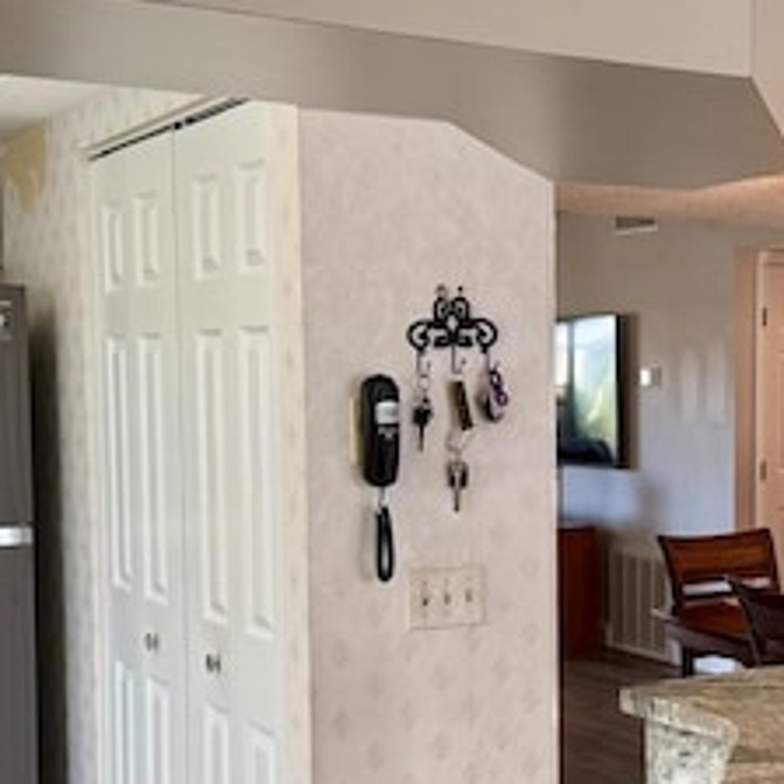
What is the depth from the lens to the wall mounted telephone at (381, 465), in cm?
267.0
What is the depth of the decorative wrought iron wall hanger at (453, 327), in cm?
276.2
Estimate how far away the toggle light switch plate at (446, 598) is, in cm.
277.9
